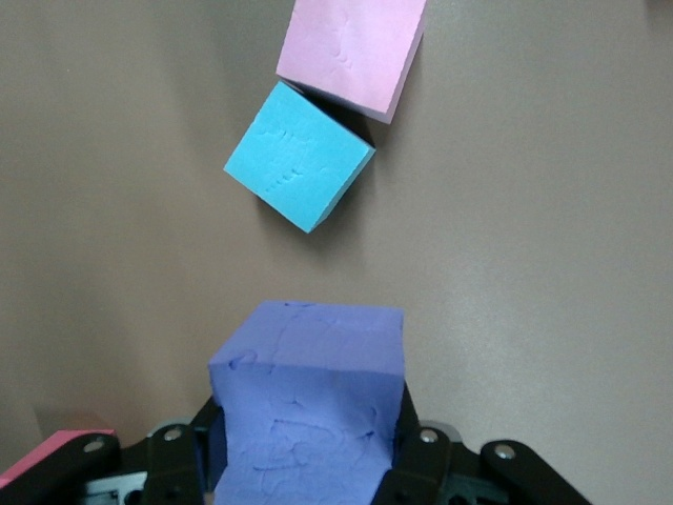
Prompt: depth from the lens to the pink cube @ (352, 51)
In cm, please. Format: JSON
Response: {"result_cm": 20.6}

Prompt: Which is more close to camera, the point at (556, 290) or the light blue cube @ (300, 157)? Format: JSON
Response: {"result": "light blue cube @ (300, 157)"}

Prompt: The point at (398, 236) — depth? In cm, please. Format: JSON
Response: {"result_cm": 28.5}

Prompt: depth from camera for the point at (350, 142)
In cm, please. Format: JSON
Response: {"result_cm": 21.8}

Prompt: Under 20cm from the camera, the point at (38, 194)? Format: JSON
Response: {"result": false}

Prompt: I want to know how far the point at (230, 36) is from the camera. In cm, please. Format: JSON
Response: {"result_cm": 27.0}

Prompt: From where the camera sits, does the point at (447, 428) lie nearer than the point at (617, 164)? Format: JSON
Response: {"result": false}

